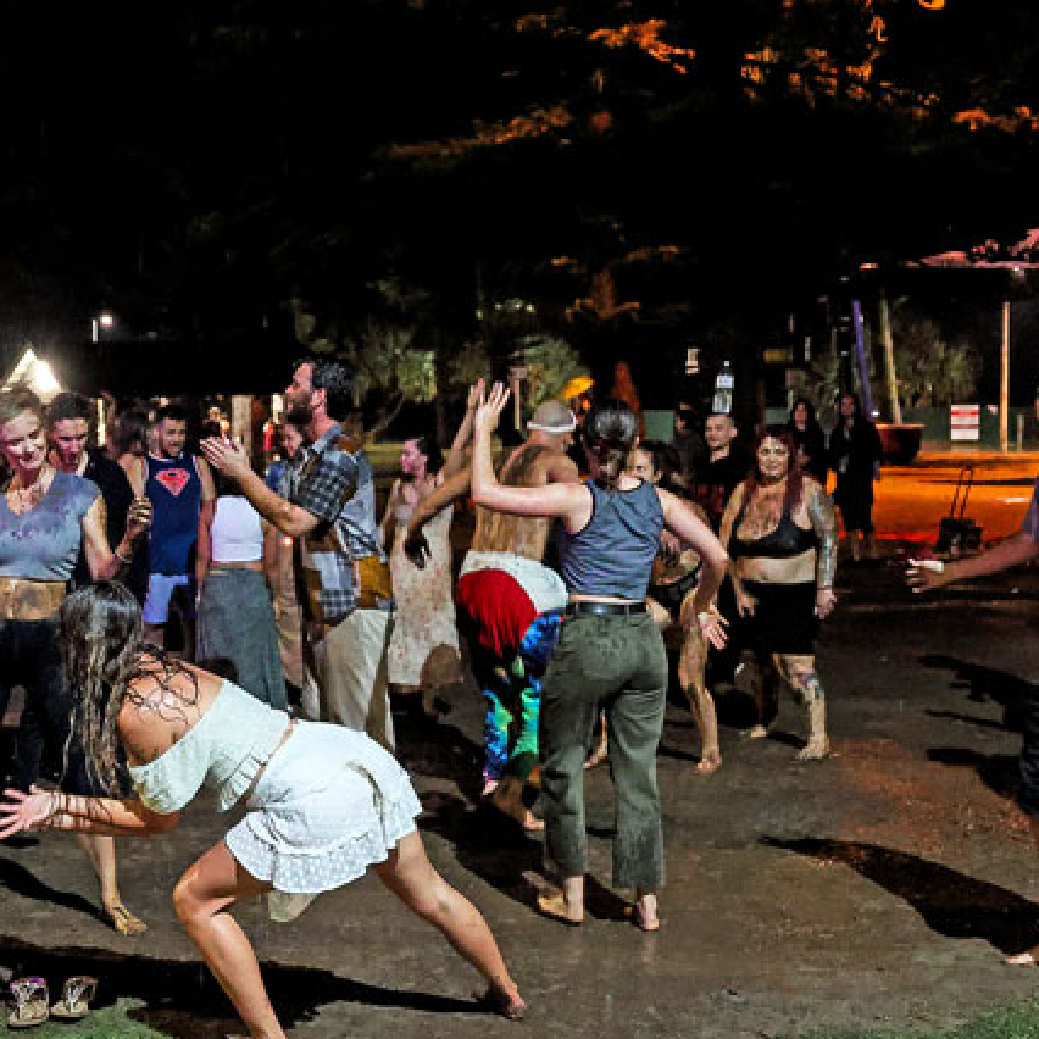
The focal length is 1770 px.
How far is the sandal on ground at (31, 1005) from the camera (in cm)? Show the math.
Edges: (28, 975), (28, 1028)
Physical size: about 16.3 cm
Size in pixels = 1028 - 975 = 53 px
Depth = focal length * physical size / size in pixels = 1770 * 16.3 / 53 = 544.4 cm
